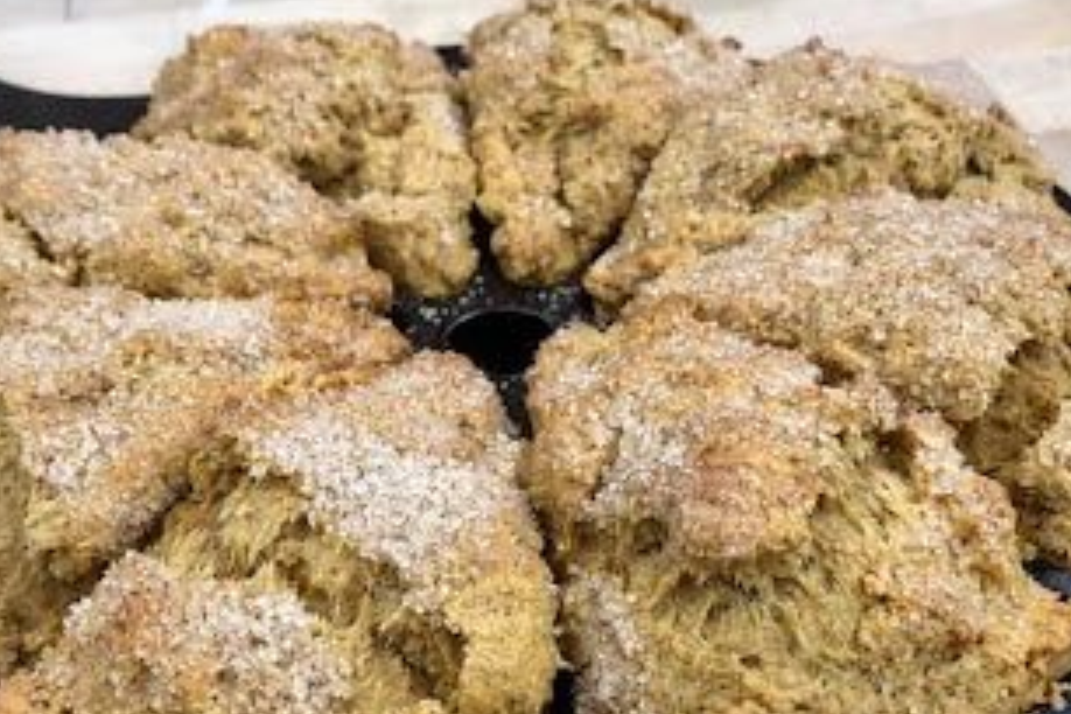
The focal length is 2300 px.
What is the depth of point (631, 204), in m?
0.441
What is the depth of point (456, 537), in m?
0.352
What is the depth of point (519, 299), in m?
0.435
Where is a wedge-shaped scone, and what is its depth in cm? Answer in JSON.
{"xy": [33, 467], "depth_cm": 36.7}
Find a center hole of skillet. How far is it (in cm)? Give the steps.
Position in the image: (498, 337)
Edge pixels: (442, 341), (547, 337)
Span in the image = sqrt((547 - 442)^2 + (341 - 337)^2) = 105 px
Physical span: about 2.0 cm
Depth = focal length * physical span / span in the image = 2300 * 2.0 / 105 = 43.8 cm
